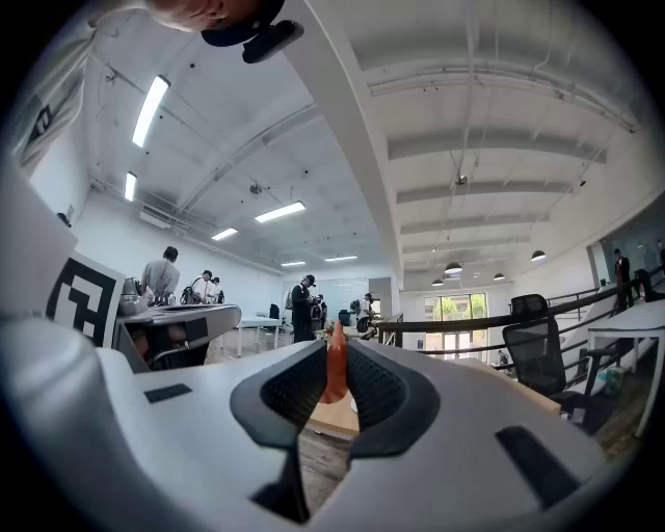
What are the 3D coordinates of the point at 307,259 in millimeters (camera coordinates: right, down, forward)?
(-1327, -226, 6989)

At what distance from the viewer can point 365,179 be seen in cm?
120.4

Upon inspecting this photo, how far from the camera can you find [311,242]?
6059 mm

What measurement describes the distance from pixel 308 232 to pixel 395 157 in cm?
365.6

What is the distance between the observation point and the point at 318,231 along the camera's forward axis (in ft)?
16.992

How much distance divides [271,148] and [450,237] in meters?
5.629

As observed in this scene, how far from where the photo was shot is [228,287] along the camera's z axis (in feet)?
16.821

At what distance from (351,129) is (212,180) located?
11.008 ft

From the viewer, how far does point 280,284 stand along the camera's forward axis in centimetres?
700.8

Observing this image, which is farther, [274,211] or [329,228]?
[329,228]

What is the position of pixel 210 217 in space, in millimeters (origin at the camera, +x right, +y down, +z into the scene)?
(-4088, -1513, 4186)

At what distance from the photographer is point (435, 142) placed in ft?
6.358

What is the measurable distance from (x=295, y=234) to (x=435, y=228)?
181.92 inches

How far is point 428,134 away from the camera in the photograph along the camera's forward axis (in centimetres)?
185.2

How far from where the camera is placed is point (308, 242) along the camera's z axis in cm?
606.8

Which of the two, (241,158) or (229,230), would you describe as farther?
(229,230)

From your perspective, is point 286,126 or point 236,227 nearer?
point 286,126

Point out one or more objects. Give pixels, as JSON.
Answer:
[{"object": "slim orange shrimp", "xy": [337, 363]}]
